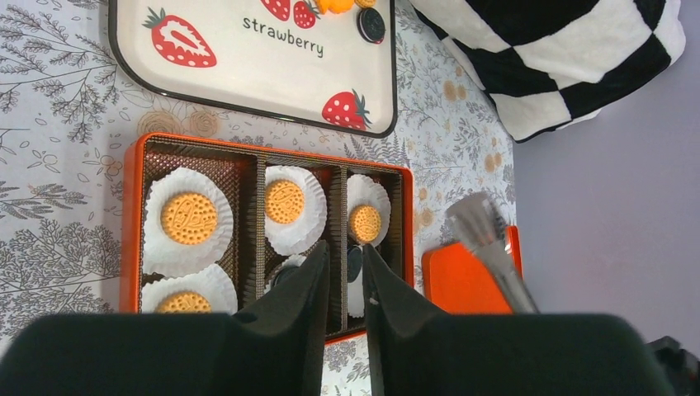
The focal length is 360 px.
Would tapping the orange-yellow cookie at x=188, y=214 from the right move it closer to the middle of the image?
no
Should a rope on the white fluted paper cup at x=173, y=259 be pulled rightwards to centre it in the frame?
yes
